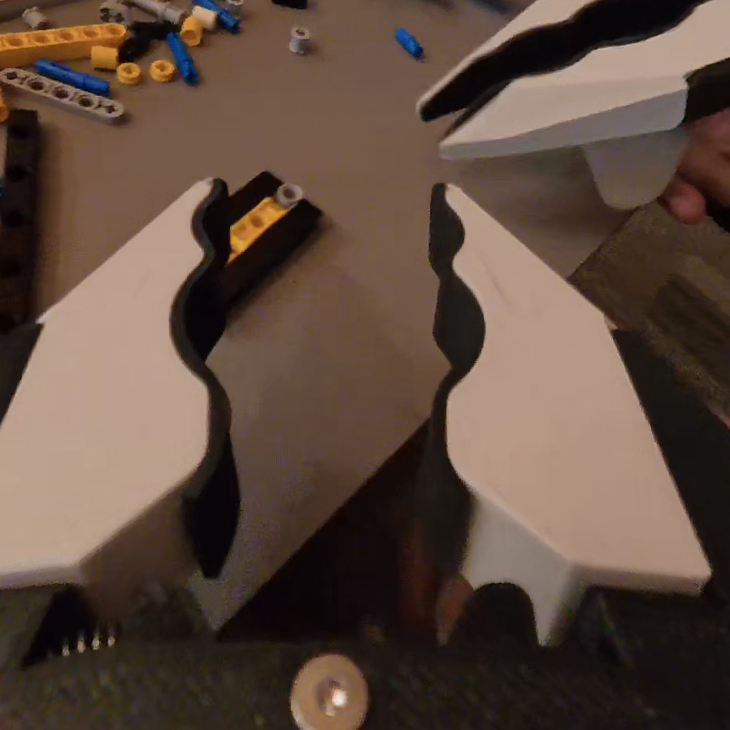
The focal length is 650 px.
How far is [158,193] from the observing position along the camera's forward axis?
19.3 cm

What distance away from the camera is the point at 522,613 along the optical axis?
6.5 cm

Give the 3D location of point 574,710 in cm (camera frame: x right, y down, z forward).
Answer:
(1.6, 2.5, 5.6)

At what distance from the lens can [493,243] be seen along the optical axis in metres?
0.110

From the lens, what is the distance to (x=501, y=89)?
17.1 centimetres

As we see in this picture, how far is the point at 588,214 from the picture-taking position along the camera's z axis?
0.244 meters

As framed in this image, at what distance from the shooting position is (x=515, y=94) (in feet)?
0.555

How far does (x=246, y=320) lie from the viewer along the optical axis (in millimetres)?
184

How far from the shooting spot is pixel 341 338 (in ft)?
0.625

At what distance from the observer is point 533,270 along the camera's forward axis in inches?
4.13
